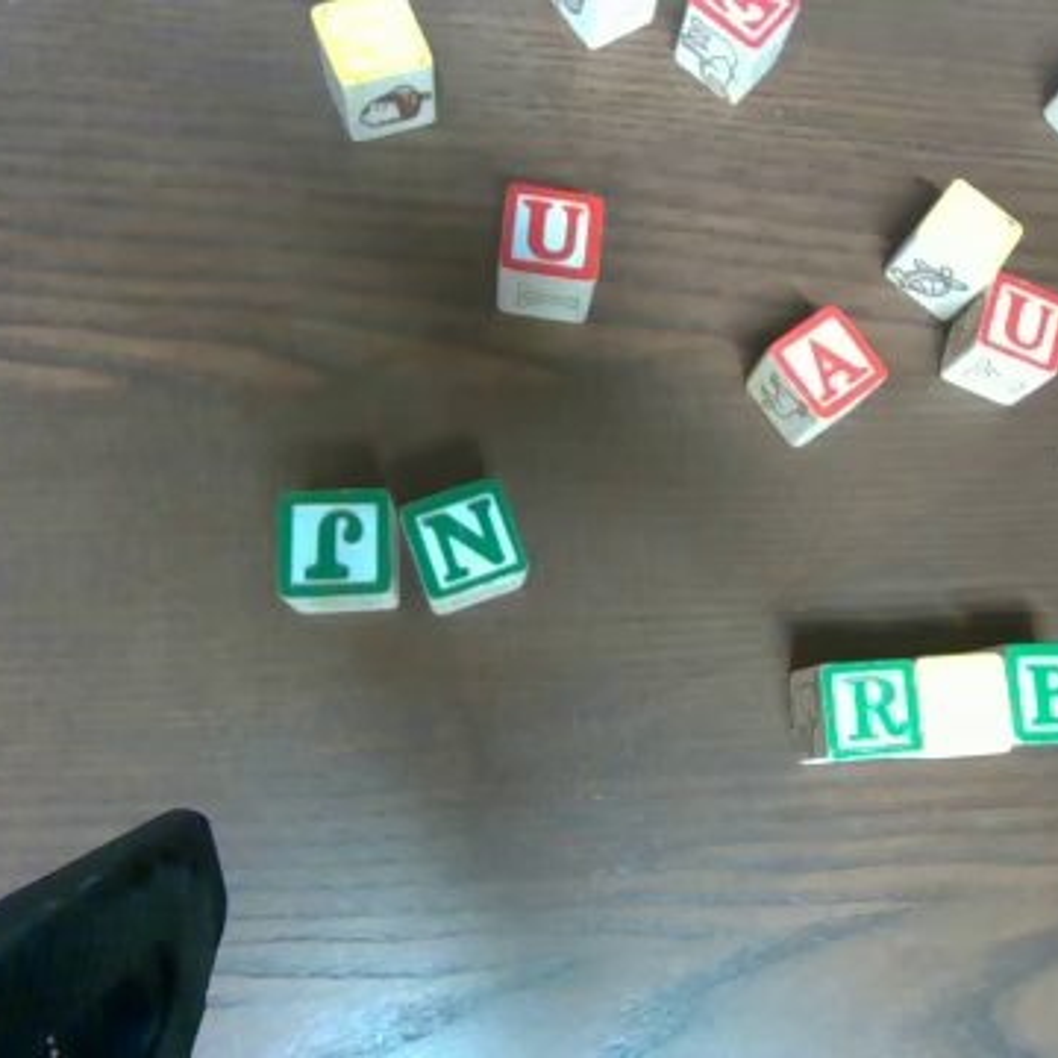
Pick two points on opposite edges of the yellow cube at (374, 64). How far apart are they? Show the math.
Real size ≈ 3.2 cm
Edges: (329, 75), (429, 52)
Size in pixels = √((429 − 329)² + (75 − 52)²) = 103 px
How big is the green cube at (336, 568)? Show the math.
Real size ≈ 3.3 cm
Edges: (333, 493), (339, 613)
Size in pixels = √((339 − 333)² + (613 − 493)²) = 120 px
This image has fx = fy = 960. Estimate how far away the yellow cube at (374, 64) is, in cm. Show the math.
Distance = focal length × real size ÷ size in pixels = 960 × 3.2 ÷ 103 = 29.8 cm
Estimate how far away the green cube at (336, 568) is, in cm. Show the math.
Distance = focal length × real size ÷ size in pixels = 960 × 3.3 ÷ 120 = 26.4 cm
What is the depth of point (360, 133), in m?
0.316
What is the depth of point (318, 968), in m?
0.264
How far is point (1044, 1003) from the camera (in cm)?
30.3
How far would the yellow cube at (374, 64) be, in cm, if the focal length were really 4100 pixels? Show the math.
Distance = focal length × real size ÷ size in pixels = 4100 × 3.2 ÷ 103 = 127.4 cm
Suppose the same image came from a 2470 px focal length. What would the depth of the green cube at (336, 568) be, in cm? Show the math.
Distance = focal length × real size ÷ size in pixels = 2470 × 3.3 ÷ 120 = 67.9 cm
